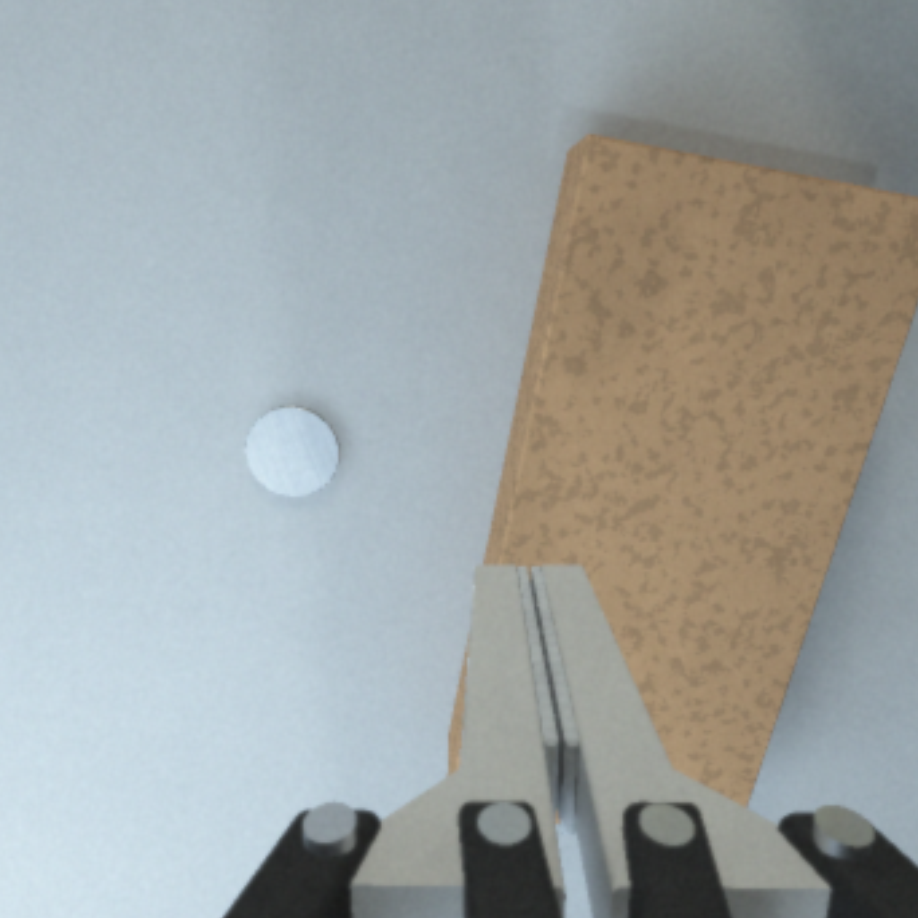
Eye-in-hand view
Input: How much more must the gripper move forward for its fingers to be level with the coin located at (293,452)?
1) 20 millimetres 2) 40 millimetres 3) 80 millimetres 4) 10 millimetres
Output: 3)
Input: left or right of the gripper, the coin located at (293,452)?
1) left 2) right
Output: 1)
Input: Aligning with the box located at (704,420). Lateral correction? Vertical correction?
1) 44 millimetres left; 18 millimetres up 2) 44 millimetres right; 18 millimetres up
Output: 2)
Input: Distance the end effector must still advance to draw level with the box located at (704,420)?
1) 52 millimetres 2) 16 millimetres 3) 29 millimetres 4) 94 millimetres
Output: 1)
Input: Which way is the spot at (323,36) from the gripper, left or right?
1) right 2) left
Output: 2)
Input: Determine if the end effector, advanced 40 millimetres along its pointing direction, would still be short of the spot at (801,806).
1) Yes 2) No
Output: 1)
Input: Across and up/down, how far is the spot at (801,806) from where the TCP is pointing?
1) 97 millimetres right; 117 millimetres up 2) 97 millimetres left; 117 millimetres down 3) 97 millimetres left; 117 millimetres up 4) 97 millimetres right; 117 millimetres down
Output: 4)
